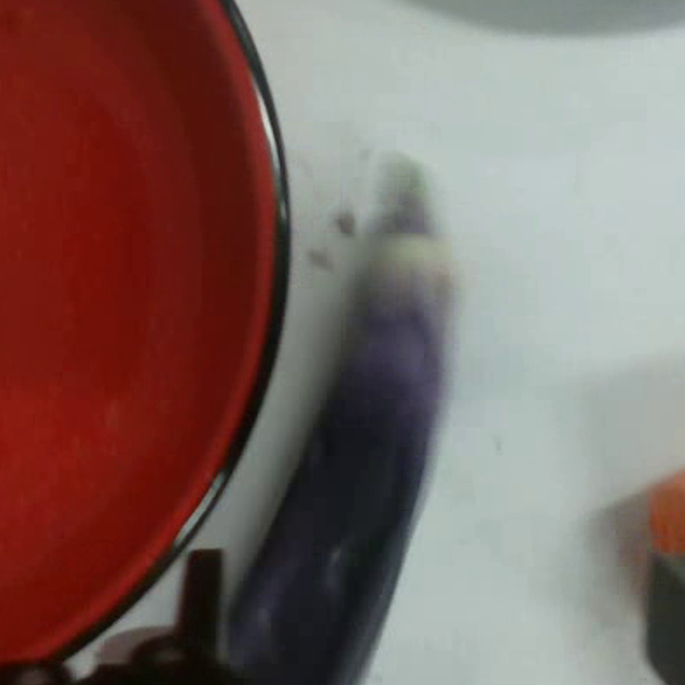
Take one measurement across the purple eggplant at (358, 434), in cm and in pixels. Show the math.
True span ≈ 3.2 cm
Endpoints: (318, 419), (429, 461)
Span in the image = √((429 − 318)² + (461 − 419)²) = 119 px
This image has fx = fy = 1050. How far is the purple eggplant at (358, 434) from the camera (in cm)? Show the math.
Depth = focal length × true span ÷ span in the image = 1050 × 3.2 ÷ 119 = 28.2 cm
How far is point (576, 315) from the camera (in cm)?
28.2
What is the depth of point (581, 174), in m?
0.281
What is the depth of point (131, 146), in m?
0.286
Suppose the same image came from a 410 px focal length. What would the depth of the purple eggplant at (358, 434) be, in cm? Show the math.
Depth = focal length × true span ÷ span in the image = 410 × 3.2 ÷ 119 = 11.0 cm
